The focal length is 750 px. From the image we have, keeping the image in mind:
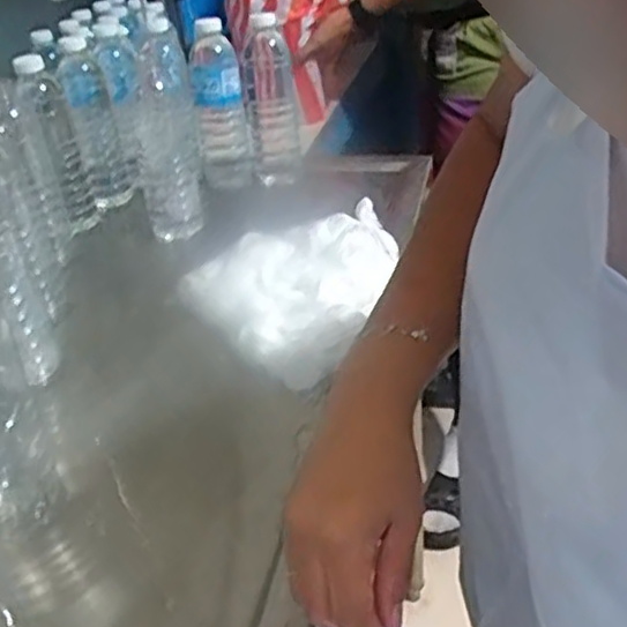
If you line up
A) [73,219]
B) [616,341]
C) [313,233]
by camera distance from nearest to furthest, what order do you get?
[616,341]
[313,233]
[73,219]

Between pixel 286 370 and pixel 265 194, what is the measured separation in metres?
0.391

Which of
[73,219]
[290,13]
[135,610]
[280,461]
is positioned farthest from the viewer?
[290,13]

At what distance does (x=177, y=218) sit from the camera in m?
0.857

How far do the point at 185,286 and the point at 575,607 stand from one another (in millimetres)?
533

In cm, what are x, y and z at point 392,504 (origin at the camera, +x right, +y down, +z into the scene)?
(4.0, 9.8, 38.6)

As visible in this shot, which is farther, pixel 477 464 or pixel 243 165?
pixel 243 165

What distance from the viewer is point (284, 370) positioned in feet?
2.085

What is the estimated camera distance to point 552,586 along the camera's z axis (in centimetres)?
28.9

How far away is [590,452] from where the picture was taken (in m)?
0.265

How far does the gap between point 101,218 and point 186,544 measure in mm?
533

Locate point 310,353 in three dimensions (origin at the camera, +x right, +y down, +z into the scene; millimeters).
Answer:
(-3, 35, 642)

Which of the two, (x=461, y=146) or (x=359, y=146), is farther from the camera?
(x=359, y=146)

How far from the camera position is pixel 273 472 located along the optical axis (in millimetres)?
558

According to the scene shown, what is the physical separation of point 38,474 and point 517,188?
421 millimetres

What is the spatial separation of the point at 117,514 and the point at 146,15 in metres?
1.057

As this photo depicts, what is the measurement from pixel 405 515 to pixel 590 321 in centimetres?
17.3

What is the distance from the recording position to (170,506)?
21.46 inches

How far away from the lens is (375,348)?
1.388ft

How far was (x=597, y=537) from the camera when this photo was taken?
10.17 inches

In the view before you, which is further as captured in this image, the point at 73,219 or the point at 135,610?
the point at 73,219

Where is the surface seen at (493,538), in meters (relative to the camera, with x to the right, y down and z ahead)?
(0.100, 0.125, 0.418)

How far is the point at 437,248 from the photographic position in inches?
17.89
